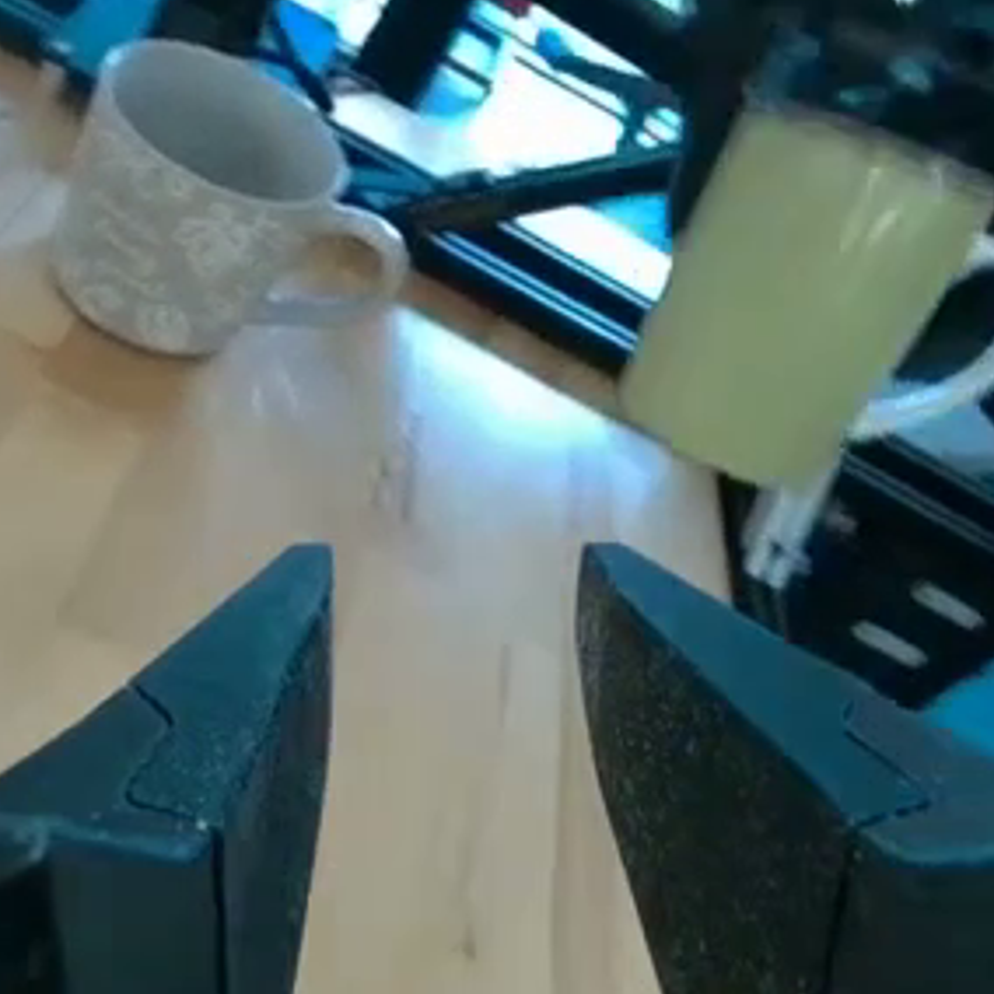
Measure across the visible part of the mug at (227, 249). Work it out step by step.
True size ≈ 12.4 cm
Edges: (192, 356), (281, 87)
Size in pixels = √((281 - 192)² + (356 - 87)²) = 283 px
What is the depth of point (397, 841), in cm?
37.0
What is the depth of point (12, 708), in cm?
33.9
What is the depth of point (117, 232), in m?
0.439
